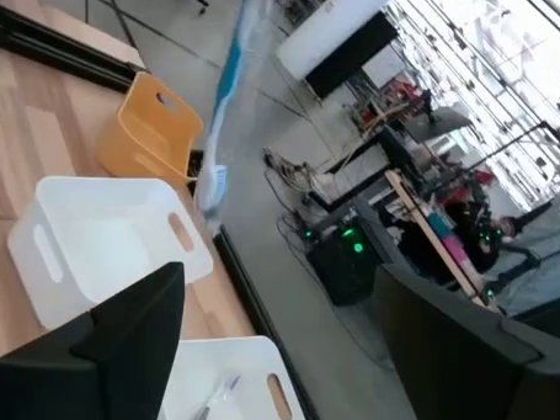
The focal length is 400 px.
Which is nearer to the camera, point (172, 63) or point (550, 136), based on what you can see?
point (172, 63)

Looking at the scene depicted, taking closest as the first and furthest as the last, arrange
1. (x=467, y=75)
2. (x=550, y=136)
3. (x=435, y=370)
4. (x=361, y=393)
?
1. (x=435, y=370)
2. (x=361, y=393)
3. (x=550, y=136)
4. (x=467, y=75)

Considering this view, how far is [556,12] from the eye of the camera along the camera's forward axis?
13.046 feet

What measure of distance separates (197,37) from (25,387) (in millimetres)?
4879

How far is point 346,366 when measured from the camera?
8.961ft

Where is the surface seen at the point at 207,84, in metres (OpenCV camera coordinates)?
(-0.709, -1.216, 3.831)

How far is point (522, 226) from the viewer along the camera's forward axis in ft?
12.781

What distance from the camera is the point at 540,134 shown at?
12.984 feet

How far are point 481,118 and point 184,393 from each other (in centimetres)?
447.6

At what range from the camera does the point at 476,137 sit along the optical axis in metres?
4.214

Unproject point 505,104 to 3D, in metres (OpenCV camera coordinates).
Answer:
(2.212, -1.046, 4.156)

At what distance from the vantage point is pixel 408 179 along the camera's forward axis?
11.539 feet

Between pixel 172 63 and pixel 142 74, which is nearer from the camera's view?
pixel 142 74

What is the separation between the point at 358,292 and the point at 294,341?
87.1 centimetres

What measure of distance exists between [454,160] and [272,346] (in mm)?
3917

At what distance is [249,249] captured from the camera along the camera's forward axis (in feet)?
8.614

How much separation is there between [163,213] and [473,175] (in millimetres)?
3549

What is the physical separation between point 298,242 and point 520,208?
7.197 ft

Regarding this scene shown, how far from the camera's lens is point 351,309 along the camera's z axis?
333.7 centimetres

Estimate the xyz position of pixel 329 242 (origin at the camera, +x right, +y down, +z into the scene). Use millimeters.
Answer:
(381, 254, 3216)

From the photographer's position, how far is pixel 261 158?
12.389 ft

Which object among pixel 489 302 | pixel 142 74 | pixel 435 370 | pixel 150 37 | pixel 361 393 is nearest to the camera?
pixel 435 370

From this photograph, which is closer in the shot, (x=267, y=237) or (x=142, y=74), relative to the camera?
(x=142, y=74)
